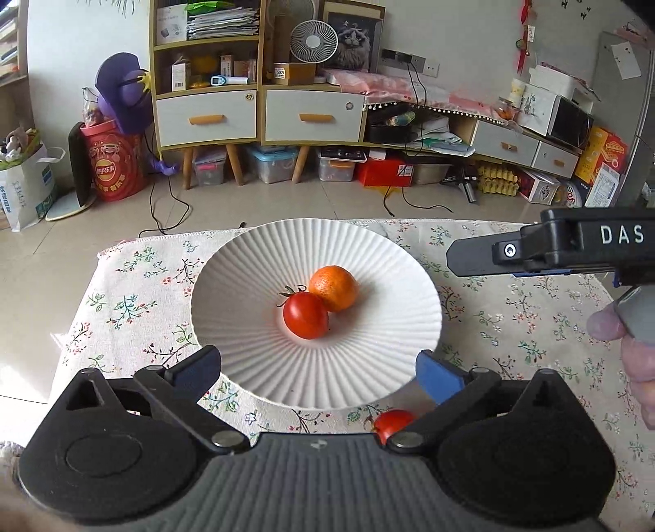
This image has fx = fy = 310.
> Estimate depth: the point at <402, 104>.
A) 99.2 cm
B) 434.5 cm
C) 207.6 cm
A
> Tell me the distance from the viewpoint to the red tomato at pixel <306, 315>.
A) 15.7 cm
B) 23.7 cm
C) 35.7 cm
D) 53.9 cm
B
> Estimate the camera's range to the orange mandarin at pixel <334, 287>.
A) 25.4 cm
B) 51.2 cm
A
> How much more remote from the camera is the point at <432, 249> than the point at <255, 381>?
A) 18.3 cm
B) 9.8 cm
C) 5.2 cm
A
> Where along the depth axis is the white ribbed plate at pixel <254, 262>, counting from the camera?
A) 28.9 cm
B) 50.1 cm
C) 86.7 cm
A
